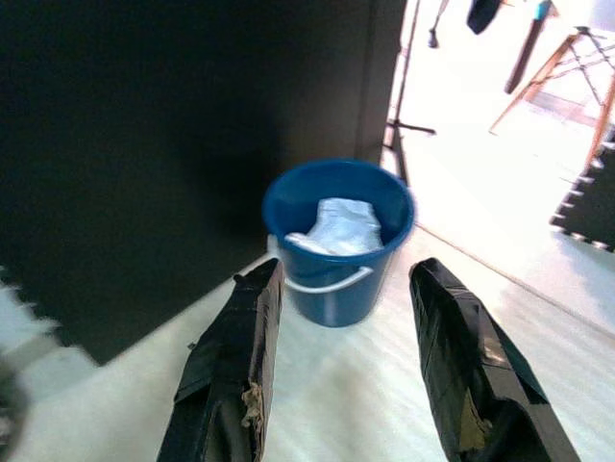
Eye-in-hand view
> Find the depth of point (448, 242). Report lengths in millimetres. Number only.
1045
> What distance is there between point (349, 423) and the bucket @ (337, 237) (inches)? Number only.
14.5
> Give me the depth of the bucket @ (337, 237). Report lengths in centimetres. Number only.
86.7
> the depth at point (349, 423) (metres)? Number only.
0.721
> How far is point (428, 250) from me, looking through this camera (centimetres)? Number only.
102.4
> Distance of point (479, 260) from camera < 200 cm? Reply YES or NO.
YES
